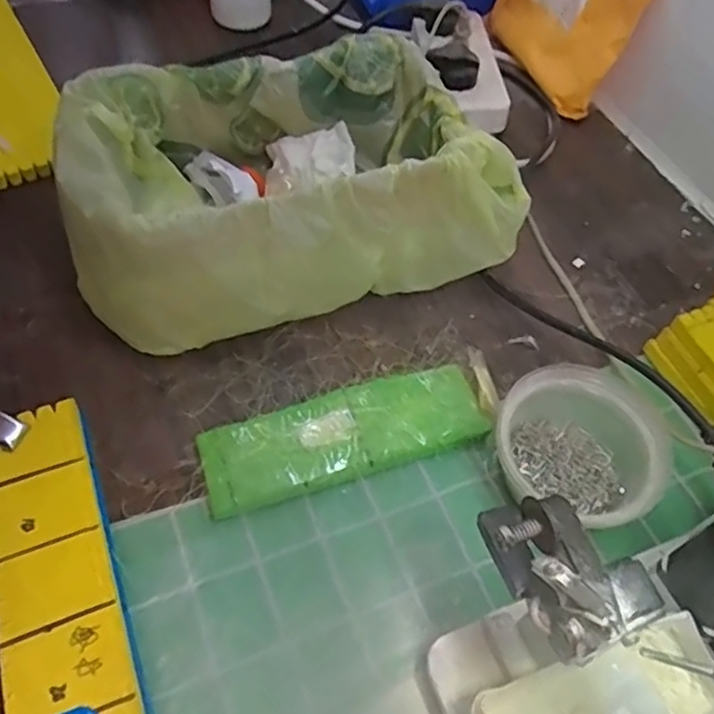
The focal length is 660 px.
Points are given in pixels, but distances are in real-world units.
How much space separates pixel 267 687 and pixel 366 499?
11.5 cm

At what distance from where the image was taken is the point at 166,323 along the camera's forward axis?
0.424 m

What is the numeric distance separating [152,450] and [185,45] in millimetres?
484

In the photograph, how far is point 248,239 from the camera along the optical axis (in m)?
0.390

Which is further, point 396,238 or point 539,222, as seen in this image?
point 539,222

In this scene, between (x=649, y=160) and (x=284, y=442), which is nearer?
(x=284, y=442)

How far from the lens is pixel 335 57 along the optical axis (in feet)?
1.545

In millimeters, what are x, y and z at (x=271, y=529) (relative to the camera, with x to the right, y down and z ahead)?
(-49, 100, 384)

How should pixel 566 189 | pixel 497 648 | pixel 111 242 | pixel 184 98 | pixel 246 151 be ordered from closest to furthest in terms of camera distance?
pixel 497 648
pixel 111 242
pixel 184 98
pixel 246 151
pixel 566 189

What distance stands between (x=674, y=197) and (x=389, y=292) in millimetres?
299

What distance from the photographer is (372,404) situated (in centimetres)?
42.5

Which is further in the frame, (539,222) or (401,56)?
(539,222)

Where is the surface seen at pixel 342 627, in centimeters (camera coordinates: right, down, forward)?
(-0.8, 14.8, 36.1)

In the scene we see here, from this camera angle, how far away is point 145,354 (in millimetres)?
454

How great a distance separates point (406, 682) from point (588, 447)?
17.9 centimetres

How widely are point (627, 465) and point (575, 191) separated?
0.895 feet

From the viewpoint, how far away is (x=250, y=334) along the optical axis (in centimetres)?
45.6

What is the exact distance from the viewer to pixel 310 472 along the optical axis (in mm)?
398

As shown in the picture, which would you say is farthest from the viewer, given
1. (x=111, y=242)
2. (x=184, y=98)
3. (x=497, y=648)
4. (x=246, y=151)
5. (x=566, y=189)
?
(x=566, y=189)

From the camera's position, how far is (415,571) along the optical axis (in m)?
0.382

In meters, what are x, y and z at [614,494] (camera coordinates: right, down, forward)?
(0.154, 0.082, 0.395)

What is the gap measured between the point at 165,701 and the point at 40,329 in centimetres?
26.6

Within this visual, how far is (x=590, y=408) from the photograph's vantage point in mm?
432
